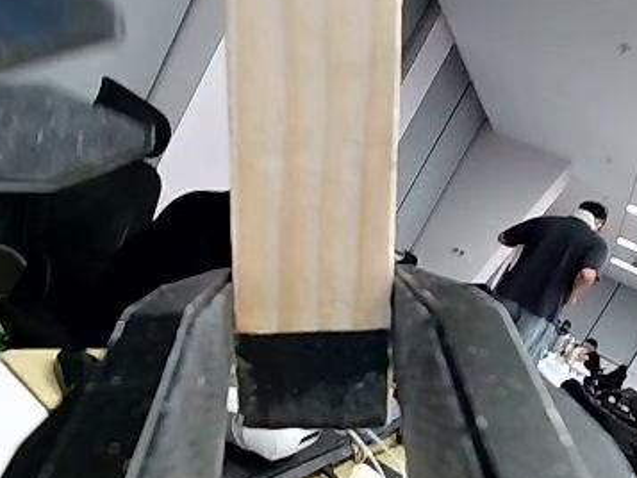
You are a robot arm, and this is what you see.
What's the range from the camera to the spot at pixel (x=425, y=289), in cm? Digits only.
8.5
Please compute the straight-line distance between the spot at pixel (x=197, y=471) and the spot at pixel (x=355, y=50). Give it in cm. Digits only.
6.9
Give a pixel on the wooden bar, and its distance along the optical axis in cm.
(x=309, y=54), 9.0 centimetres
